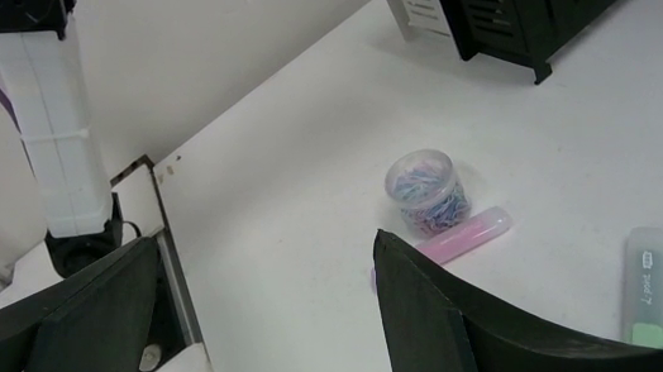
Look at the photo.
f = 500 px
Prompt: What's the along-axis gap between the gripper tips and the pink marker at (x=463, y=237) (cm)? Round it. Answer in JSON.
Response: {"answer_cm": 14}

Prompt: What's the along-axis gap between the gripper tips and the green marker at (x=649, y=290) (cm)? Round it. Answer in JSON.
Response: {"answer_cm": 6}

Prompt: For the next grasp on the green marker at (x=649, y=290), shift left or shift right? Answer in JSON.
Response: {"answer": "right"}

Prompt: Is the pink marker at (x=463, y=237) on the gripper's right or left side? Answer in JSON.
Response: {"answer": "right"}

